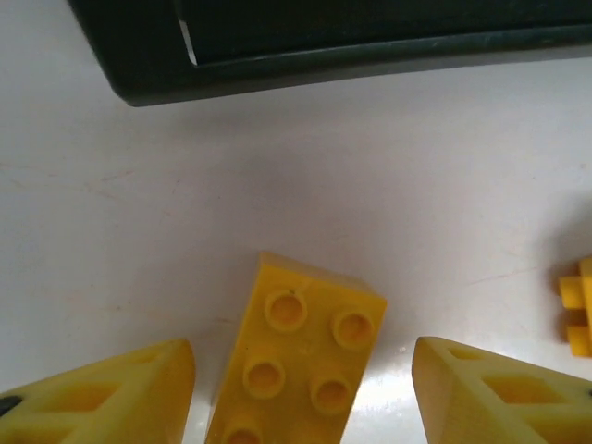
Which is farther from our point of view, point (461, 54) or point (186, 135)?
point (186, 135)

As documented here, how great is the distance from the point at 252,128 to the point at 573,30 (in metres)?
0.07

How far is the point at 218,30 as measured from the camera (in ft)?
0.20

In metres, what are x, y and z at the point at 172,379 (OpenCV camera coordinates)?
(-0.028, 0.036, 0.081)

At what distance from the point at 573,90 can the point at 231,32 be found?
4.11 inches

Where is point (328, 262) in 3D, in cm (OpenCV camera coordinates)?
(0.9, 1.2, 10.3)

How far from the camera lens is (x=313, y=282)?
83 mm

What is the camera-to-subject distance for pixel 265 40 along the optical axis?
0.07 metres

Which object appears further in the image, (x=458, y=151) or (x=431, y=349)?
(x=458, y=151)

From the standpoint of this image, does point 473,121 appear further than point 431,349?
Yes

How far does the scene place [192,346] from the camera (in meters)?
0.10

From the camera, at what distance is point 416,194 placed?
0.10 metres

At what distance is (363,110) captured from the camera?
0.10m

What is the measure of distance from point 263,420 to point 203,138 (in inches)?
2.81

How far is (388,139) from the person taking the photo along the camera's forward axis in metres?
0.10

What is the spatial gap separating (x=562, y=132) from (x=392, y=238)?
61 mm

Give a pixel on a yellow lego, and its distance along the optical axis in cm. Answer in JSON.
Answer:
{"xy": [296, 356], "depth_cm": 8.3}

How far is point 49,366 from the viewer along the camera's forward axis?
0.318 ft
